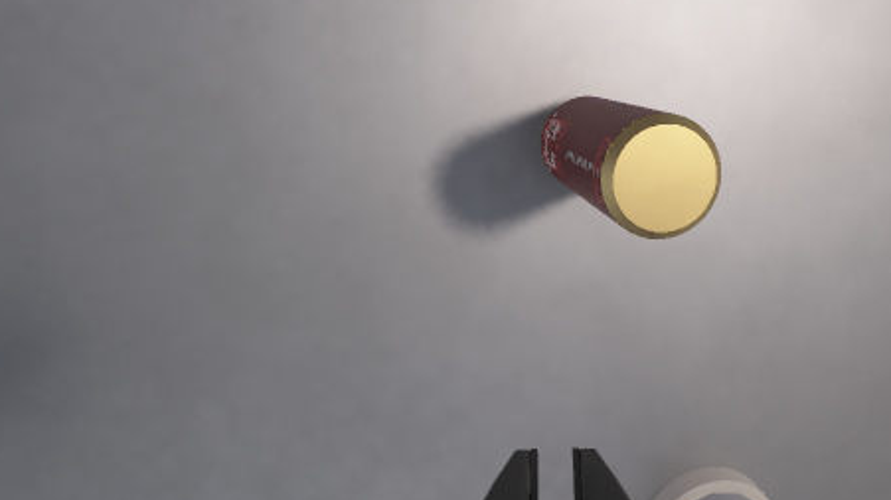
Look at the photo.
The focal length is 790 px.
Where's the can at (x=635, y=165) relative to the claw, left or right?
right
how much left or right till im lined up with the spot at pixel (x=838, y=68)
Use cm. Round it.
right by 18 cm
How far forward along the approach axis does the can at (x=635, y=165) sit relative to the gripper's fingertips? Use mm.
about 208 mm
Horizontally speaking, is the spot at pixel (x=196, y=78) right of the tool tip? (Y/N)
N
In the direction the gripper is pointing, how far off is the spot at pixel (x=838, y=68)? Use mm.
about 376 mm
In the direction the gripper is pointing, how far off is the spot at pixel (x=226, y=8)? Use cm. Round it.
about 32 cm
